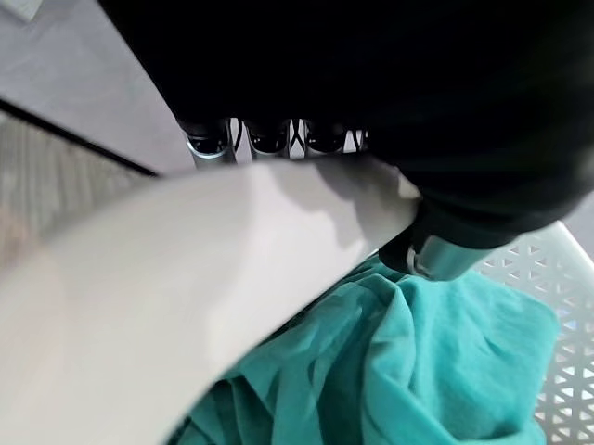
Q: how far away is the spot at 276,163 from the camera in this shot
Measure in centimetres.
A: 7.4 centimetres
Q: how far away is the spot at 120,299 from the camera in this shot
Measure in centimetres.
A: 6.2 centimetres
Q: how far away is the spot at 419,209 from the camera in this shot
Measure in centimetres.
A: 8.8 centimetres
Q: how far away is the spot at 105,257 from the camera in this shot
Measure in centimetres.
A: 6.1 centimetres
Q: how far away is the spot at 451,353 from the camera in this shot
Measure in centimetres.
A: 12.1 centimetres
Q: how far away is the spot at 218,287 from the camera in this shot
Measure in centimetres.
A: 6.8 centimetres
